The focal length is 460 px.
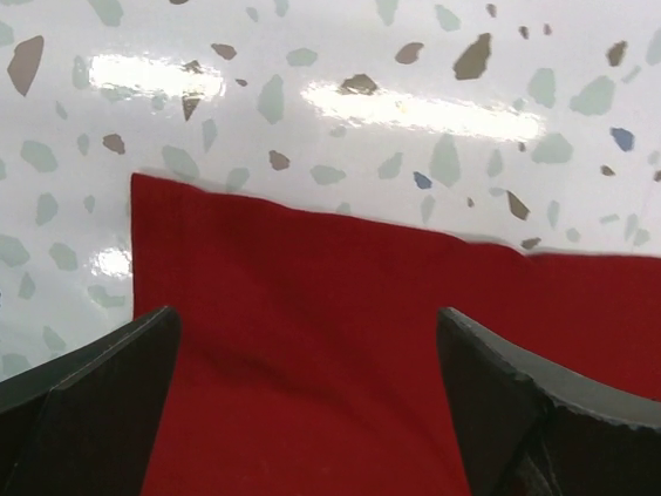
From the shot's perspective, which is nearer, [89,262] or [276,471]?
[89,262]

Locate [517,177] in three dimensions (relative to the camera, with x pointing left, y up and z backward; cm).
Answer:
(-9.7, 3.7, -23.6)

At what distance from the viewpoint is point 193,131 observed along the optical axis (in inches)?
8.57

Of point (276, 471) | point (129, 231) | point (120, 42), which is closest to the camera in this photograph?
point (120, 42)

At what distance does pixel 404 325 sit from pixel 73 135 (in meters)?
0.192

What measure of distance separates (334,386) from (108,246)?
0.459 feet

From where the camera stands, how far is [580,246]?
0.818 ft

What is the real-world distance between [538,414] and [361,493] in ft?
0.744

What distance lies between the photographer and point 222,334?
243 millimetres

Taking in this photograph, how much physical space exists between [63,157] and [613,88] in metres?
0.274

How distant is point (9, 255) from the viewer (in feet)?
0.739

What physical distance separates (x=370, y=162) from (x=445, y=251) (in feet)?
0.205

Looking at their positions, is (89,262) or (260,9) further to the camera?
(89,262)

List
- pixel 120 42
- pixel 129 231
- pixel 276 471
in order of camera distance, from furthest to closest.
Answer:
pixel 276 471 > pixel 129 231 > pixel 120 42

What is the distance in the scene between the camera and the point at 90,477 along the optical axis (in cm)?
9.3

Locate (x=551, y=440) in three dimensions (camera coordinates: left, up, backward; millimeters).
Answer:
(-36, -31, -74)

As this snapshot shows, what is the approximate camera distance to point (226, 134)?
21.9 centimetres

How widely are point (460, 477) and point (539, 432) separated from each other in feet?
0.747

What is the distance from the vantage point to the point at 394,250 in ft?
0.787

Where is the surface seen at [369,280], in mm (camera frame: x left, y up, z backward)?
(-21, -17, -242)

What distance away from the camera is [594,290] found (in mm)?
255

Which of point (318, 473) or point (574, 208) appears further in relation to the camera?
point (318, 473)

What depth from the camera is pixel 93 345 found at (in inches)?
4.22
